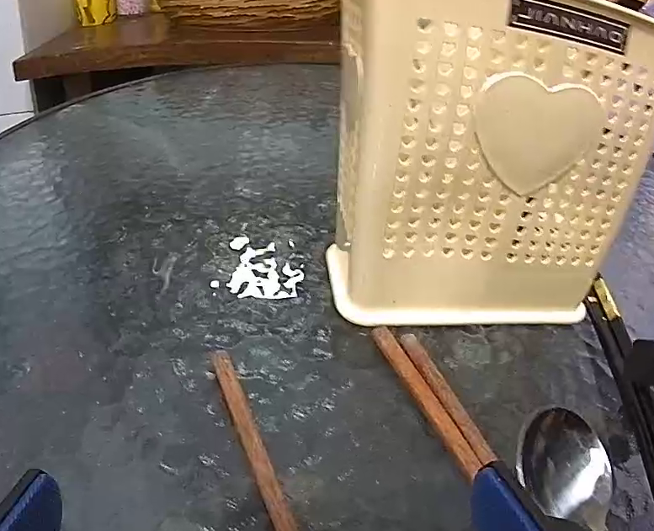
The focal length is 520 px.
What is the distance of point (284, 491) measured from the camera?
16.2cm

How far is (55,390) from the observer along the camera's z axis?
186 mm

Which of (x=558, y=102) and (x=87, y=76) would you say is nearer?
(x=558, y=102)

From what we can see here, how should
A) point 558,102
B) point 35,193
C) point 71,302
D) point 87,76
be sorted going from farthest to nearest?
1. point 87,76
2. point 35,193
3. point 71,302
4. point 558,102

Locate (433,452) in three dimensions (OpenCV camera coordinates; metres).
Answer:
(0.041, 0.068, 0.181)

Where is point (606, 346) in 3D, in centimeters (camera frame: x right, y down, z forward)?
(14.4, 3.7, 23.4)

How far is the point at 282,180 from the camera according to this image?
0.349 meters

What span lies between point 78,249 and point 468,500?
0.236 metres

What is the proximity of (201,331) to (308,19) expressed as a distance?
741mm

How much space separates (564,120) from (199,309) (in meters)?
0.178

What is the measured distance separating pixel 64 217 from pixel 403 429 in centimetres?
24.1

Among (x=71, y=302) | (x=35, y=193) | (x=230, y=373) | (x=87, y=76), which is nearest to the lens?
(x=230, y=373)

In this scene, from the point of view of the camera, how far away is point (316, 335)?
22.7 centimetres

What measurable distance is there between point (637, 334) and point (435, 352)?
0.128 metres

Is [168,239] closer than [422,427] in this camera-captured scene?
No

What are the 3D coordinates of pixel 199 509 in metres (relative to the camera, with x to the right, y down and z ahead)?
(-0.041, 0.080, 0.153)

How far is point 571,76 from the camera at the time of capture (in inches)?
6.62

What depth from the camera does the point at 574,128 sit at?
0.181m

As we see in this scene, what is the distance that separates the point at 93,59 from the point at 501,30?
0.758 m

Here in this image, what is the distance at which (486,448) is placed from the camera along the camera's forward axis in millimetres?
176

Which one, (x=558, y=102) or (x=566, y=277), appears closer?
(x=558, y=102)

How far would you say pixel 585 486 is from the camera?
0.508ft

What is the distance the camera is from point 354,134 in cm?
19.3
